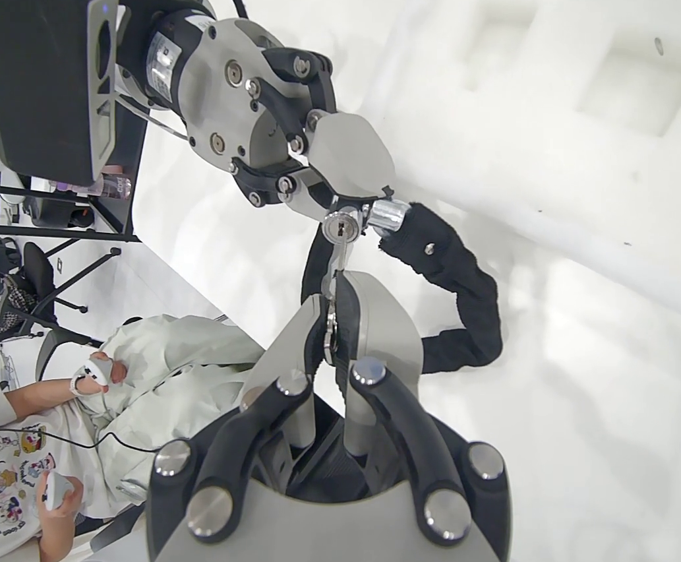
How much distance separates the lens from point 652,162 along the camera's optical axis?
0.16 metres

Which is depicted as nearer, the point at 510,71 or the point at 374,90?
the point at 510,71

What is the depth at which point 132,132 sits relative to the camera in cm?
98.0

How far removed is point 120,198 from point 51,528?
909mm

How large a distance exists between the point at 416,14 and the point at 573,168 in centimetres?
15.9

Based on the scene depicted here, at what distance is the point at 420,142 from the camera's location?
23.4cm

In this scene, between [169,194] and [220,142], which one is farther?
[169,194]

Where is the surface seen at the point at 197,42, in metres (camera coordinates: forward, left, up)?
(0.160, 0.074, 0.122)

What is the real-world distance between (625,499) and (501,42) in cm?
32.2

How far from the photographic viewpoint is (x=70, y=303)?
2238mm

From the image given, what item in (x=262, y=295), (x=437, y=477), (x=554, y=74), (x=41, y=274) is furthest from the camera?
(x=41, y=274)

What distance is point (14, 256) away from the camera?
2.36 m

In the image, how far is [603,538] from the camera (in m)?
0.20

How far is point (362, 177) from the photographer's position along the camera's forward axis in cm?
15.7

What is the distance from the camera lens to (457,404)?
0.26 meters

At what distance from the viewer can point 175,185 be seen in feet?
1.55

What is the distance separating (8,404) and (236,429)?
104.8cm

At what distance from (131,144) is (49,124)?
111.5 centimetres

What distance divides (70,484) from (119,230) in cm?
73.8

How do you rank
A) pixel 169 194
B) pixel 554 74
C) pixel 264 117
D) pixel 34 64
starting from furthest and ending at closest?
1. pixel 169 194
2. pixel 554 74
3. pixel 264 117
4. pixel 34 64

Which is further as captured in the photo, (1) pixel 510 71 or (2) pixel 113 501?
(2) pixel 113 501

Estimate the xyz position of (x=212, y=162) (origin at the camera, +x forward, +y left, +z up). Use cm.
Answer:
(19.2, 7.9, 7.2)

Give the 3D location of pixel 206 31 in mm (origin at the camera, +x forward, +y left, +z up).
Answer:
(156, 68, 125)
